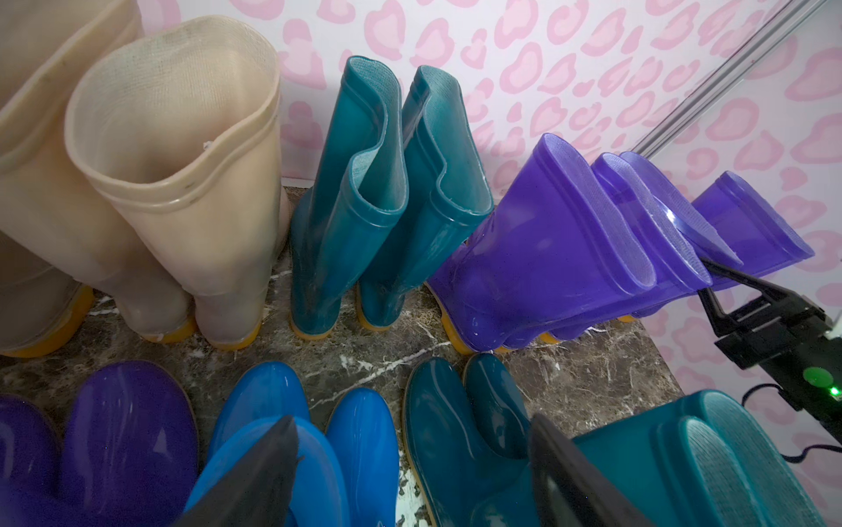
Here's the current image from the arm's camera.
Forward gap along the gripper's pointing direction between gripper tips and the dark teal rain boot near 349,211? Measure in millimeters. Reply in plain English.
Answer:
The along-axis distance from the fingertips to the dark teal rain boot near 349,211 works out to 110 mm.
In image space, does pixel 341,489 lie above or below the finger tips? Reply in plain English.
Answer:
In the image, pixel 341,489 is below the finger tips.
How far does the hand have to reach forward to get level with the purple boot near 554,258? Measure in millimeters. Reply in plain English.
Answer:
The fingertips would come level with the purple boot near 554,258 after a forward move of 192 mm.
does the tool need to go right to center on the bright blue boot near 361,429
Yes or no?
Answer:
No.
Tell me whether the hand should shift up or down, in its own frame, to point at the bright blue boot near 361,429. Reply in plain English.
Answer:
For pointing at the bright blue boot near 361,429, the required vertical shift in the tool frame is down.
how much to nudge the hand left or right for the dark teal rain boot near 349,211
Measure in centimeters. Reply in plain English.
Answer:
Seen from the wrist camera, the dark teal rain boot near 349,211 is offset from the fingertips by 3.7 cm left.
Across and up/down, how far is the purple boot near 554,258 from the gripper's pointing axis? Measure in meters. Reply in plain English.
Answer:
Aligning the claw with the purple boot near 554,258 in the gripper's own frame takes 0.137 m right and 0.037 m down.
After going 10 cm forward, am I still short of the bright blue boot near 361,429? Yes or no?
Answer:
Yes.
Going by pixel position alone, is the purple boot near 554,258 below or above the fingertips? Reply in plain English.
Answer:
The purple boot near 554,258 appears above the fingertips in the image.
